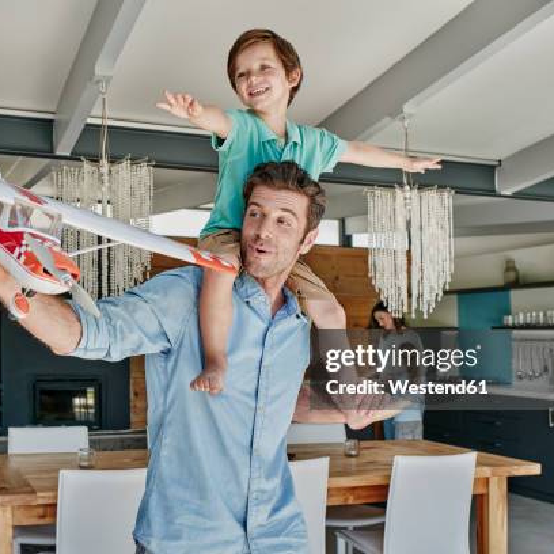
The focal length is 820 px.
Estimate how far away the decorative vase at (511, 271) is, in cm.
868.0
